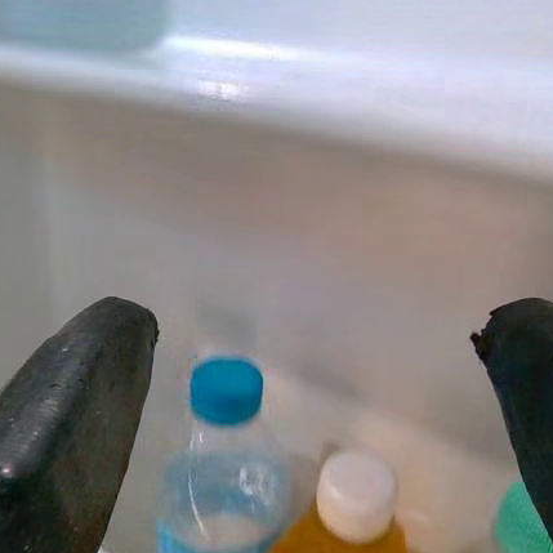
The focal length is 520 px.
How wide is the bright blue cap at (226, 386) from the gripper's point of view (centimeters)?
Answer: Roughly 2.6 centimeters.
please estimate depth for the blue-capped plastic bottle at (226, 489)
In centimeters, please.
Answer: Somewhere near 20.3 centimeters.
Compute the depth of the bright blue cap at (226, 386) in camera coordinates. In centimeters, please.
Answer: It's about 18.9 centimeters away.
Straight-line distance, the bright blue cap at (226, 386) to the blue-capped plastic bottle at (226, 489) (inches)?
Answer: Straight line: 1.8 inches.
